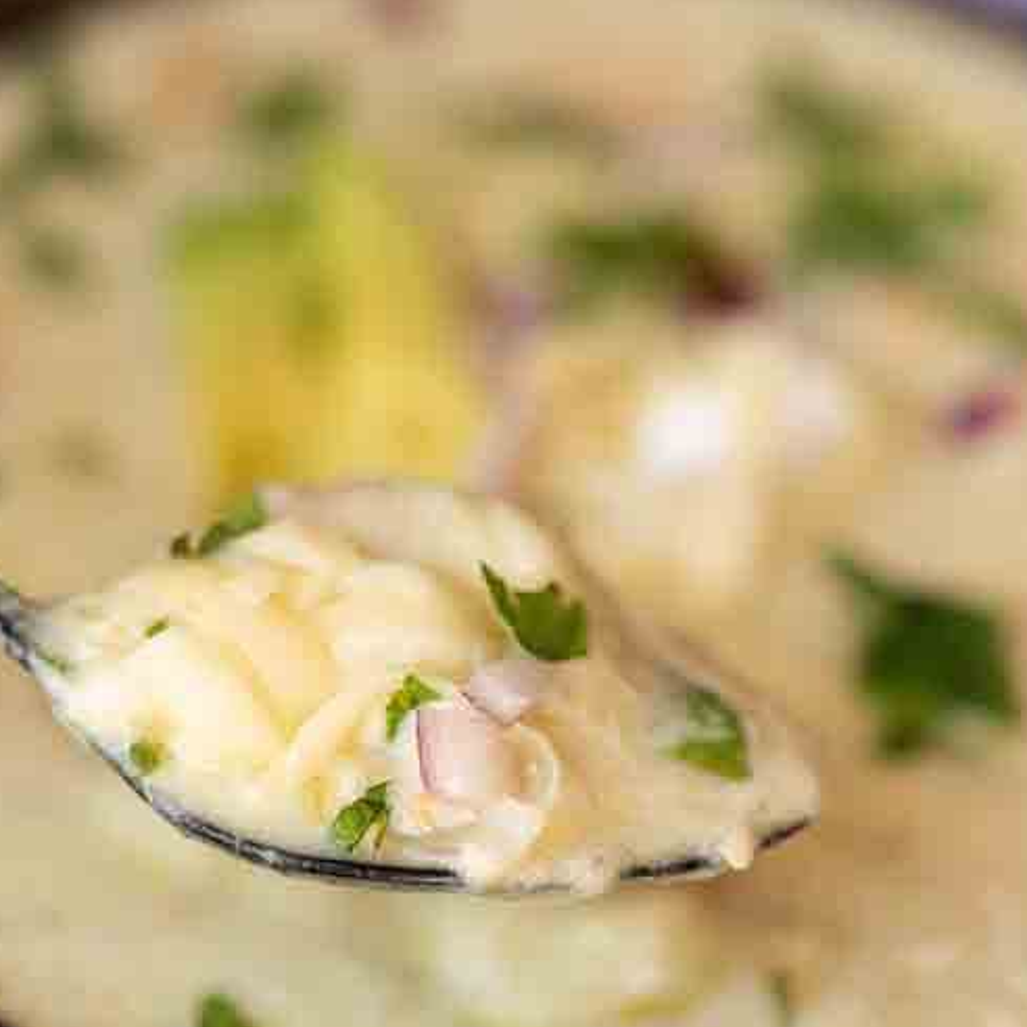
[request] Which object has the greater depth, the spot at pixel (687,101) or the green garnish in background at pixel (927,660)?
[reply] The spot at pixel (687,101), it's more distant.
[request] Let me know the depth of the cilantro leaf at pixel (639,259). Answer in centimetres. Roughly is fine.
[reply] That's 34cm.
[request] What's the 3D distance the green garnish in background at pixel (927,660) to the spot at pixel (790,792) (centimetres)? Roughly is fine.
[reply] Straight line: 3cm.
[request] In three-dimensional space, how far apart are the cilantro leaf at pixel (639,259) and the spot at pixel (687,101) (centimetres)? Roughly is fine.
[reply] 3cm
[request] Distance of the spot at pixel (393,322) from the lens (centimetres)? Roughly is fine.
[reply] It's 33cm away.
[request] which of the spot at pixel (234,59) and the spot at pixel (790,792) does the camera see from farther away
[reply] the spot at pixel (234,59)
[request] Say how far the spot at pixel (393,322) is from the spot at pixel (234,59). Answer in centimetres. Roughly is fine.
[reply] 4cm or so.
